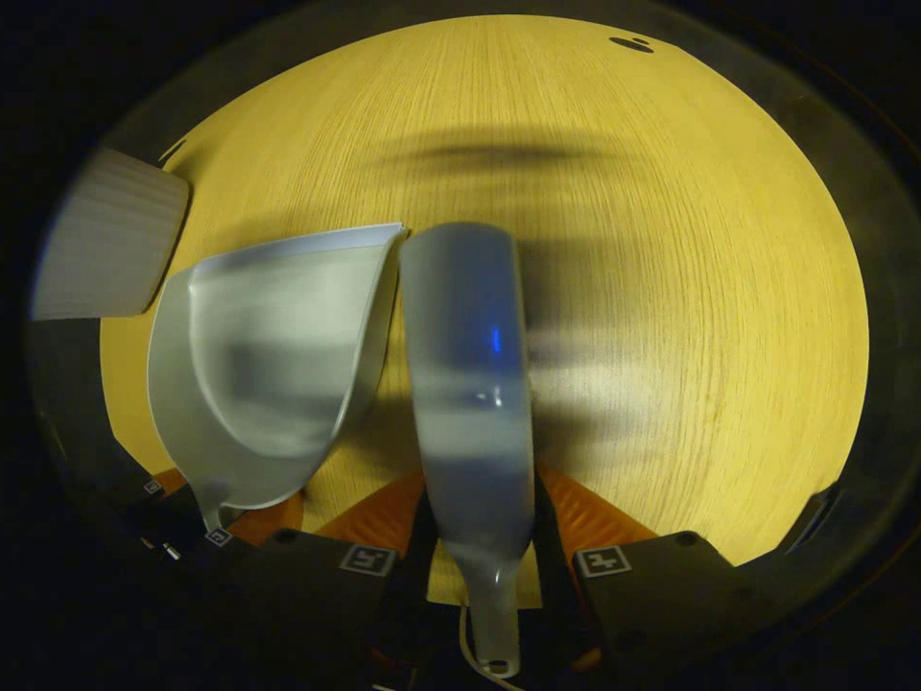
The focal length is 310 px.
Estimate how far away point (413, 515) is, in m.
0.09
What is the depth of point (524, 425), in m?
0.10
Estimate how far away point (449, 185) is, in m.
0.14
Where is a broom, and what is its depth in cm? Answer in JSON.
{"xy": [470, 383], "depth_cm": 9.3}
